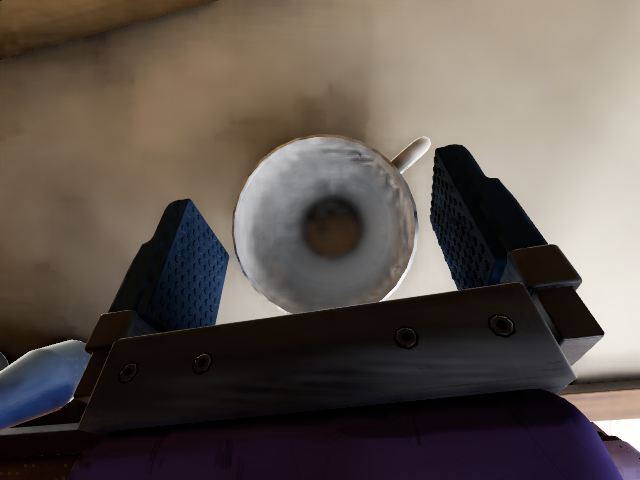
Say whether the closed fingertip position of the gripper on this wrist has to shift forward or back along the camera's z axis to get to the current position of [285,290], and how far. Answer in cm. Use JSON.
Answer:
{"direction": "forward", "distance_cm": 2.8}

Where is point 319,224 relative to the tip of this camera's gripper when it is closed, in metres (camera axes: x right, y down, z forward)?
(0.001, 0.003, 0.066)

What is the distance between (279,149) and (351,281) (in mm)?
83

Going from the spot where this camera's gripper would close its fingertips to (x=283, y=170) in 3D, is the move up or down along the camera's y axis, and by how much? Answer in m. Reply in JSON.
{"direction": "up", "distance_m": 0.023}

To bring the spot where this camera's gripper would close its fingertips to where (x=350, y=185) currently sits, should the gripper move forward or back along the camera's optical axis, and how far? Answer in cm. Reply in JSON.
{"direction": "forward", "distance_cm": 5.0}

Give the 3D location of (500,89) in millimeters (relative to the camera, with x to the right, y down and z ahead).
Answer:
(107, -89, 182)

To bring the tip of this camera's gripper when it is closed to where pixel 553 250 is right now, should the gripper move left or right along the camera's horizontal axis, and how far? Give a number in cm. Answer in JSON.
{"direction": "right", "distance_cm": 5.6}

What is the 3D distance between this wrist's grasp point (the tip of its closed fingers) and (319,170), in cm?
5.1

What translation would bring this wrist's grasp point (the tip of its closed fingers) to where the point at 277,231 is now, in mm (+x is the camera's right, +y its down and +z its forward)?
(-24, 8, 52)

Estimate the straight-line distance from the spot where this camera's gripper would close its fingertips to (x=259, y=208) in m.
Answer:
0.044

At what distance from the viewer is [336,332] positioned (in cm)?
6.4

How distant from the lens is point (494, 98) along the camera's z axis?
183 mm

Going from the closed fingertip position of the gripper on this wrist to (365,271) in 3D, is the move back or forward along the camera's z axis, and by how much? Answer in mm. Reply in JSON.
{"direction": "forward", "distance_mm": 45}

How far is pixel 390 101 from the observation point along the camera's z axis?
0.626ft

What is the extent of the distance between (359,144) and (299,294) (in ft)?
0.263

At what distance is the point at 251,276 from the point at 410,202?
0.080m

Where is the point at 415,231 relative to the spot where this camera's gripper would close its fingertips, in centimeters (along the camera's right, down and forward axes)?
(4.3, 0.9, 0.4)

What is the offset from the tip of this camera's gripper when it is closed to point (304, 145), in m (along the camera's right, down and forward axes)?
(-0.006, -0.030, 0.011)

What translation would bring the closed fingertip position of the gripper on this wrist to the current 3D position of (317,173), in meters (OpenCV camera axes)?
(0.000, -0.025, 0.046)

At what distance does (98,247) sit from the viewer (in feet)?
0.731
